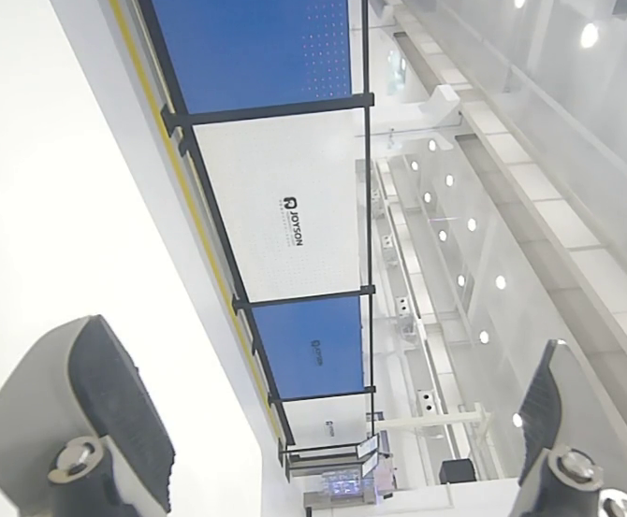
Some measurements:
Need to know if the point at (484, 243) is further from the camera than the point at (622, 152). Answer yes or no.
Yes.
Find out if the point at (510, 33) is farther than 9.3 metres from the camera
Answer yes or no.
No.
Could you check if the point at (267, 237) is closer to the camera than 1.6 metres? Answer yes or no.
No.
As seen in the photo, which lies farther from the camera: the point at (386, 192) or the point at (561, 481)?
point at (386, 192)
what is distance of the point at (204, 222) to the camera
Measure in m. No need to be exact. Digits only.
2.7
